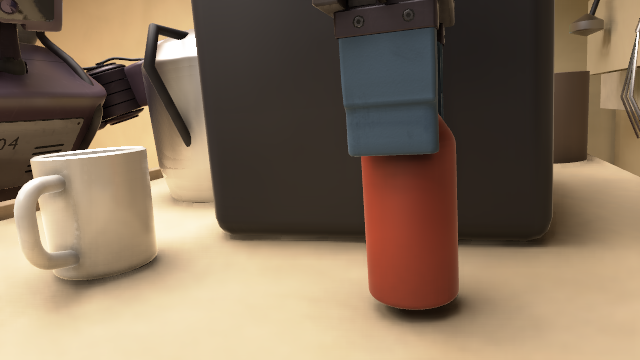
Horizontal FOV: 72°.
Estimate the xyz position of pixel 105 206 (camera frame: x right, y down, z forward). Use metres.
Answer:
(-0.145, 0.018, 0.299)

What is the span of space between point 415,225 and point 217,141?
214 mm

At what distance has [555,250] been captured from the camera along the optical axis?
297mm

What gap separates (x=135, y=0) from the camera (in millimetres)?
2752

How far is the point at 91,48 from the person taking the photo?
2915mm

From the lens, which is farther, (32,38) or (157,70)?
(32,38)

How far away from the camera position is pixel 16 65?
672 mm

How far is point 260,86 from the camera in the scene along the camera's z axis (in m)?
0.346

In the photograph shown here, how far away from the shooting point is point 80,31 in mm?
2918

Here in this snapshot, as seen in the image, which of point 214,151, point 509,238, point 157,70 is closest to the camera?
point 509,238

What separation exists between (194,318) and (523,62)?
0.833 ft

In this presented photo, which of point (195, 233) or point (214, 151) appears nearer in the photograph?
point (214, 151)

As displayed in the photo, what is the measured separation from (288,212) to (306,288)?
0.334 ft

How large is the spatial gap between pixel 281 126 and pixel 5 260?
25.6cm

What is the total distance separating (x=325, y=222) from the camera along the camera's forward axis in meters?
0.349

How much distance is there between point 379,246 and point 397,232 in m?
0.013

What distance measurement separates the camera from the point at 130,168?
1.018 ft

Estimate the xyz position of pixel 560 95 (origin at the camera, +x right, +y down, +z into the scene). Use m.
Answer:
(0.343, -0.121, 0.633)

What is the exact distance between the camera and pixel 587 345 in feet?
0.606

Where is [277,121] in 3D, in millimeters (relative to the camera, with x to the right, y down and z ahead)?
(-33, -46, 347)

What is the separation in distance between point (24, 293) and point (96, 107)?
578mm

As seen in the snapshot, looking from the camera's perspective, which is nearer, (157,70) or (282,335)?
(282,335)

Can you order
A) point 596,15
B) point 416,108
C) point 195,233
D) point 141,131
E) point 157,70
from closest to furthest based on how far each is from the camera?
point 416,108 → point 195,233 → point 157,70 → point 596,15 → point 141,131
